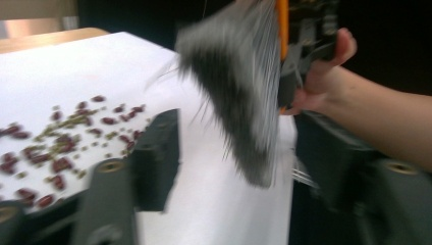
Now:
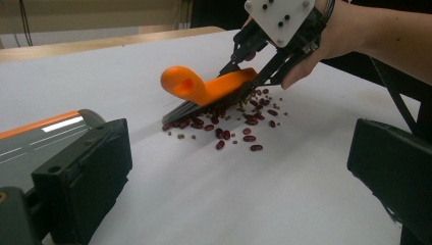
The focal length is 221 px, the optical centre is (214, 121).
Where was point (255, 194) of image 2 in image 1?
out of view
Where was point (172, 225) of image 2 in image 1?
out of view
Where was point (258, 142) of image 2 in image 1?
hidden
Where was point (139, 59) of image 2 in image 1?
out of view
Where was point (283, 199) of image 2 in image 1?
out of view
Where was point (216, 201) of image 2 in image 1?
out of view
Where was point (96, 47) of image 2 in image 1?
out of view
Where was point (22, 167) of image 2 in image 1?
out of view
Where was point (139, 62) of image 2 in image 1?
out of view
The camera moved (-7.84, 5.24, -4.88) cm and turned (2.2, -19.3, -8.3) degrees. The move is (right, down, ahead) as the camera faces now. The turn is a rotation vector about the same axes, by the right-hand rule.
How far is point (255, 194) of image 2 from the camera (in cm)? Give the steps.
Match in image 1: out of view, so can't triangulate
Depth ~ 20.8 cm
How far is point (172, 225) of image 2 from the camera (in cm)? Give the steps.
Match in image 1: out of view, so can't triangulate
Depth ~ 17.2 cm
